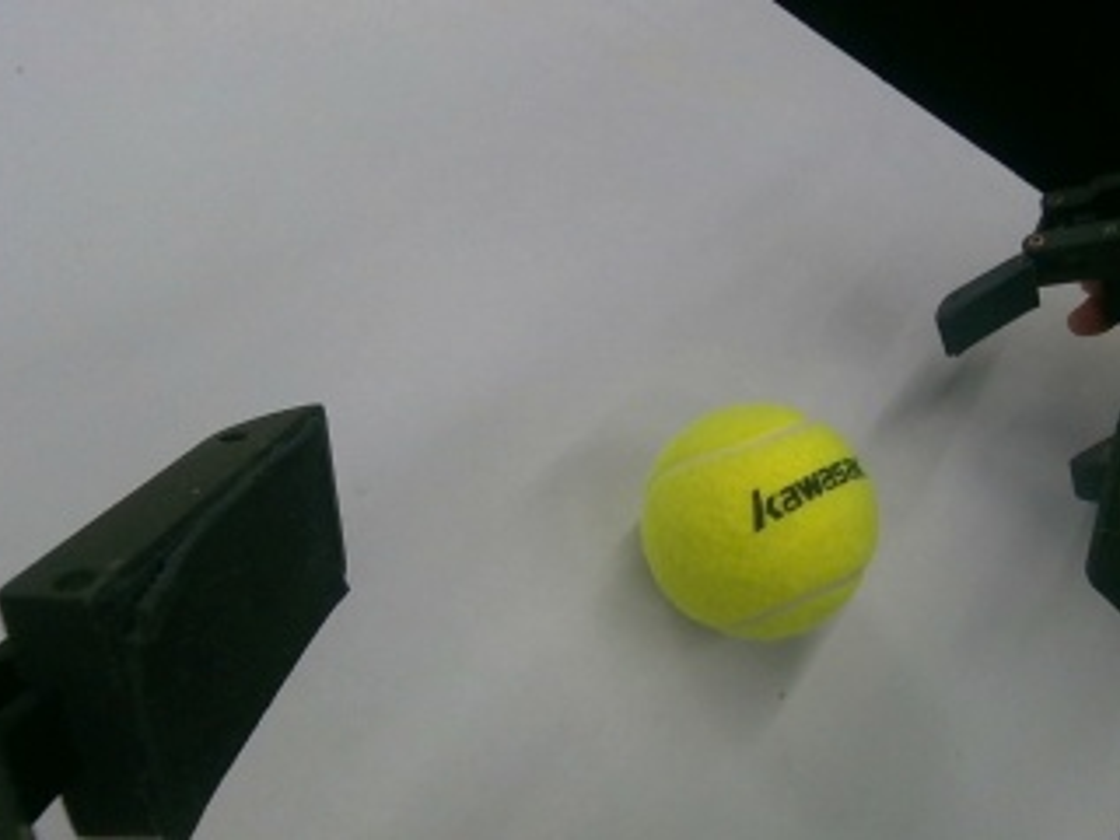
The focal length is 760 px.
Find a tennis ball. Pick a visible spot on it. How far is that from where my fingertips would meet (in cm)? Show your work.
Where the fingertips would meet: pixel (701, 434), depth ≈ 11.2 cm
Tennis ball: pixel (761, 526), depth ≈ 18.7 cm
Forward = object depth − fingertip depth = 18.7 − 11.2 = 7.5 cm
Right of the fingertips ≈ 2.1 cm
Down from the fingertips ≈ 2.4 cm
Distance = √(forward² + right² + down²) = √(7.5² + 2.1² + 2.4²) = 8.1 cm
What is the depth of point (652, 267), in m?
0.314
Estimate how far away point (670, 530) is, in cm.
19.9
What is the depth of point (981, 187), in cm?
42.6
